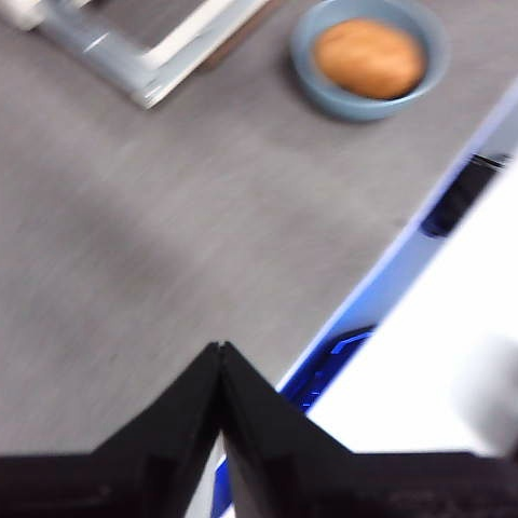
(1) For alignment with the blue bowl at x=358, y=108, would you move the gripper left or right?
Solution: right
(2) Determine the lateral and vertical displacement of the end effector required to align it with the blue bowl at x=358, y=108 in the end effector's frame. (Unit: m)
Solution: right: 0.118, then up: 0.045
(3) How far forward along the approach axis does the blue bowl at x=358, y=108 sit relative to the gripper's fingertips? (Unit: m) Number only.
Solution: 0.333
